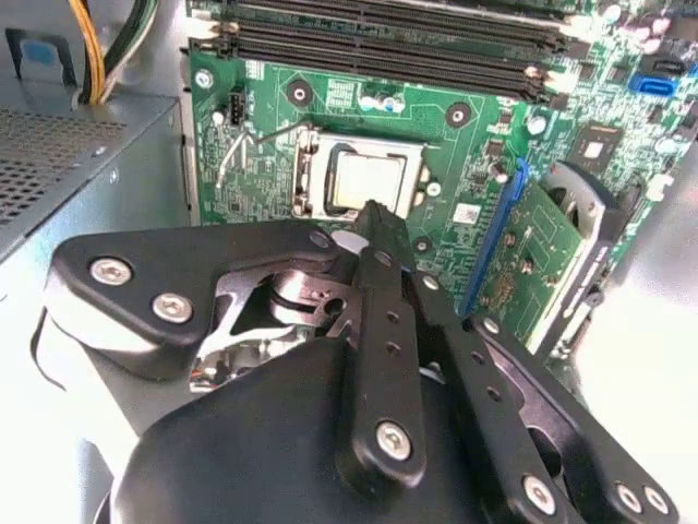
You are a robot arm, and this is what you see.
Input: Kindly provide the distance between the point at <546, 19> and the point at <404, 301>. [centimetres]
Output: around 12.5 cm
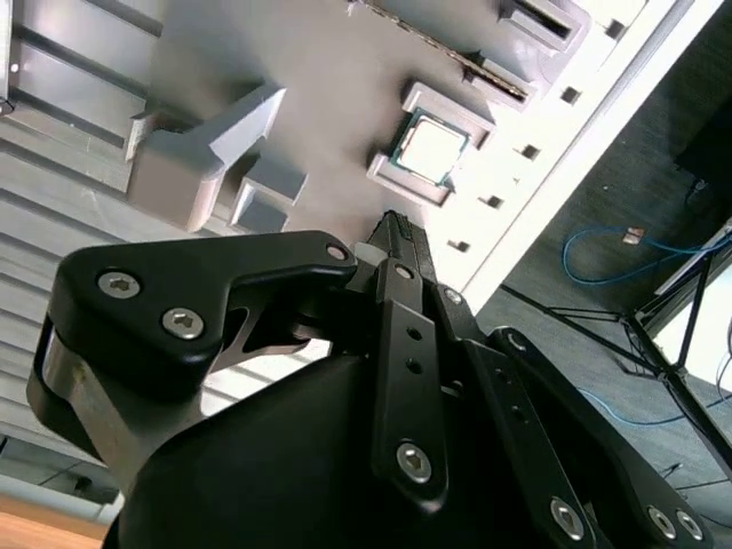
Input: Kindly provide the distance between the point at <232, 307> and the point at <65, 399>. [centimetres]
Output: around 3.5 cm
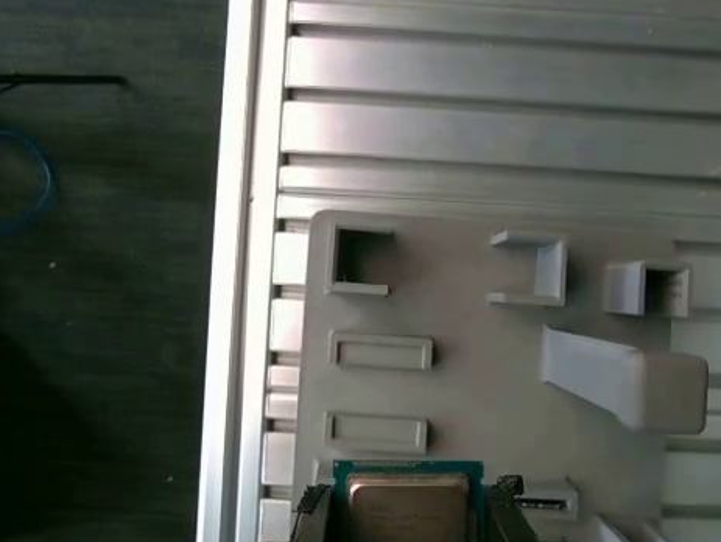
Input: Kindly provide the distance between the point at <383, 419> and the point at <81, 203>. [centimetres]
Output: around 107.8 cm
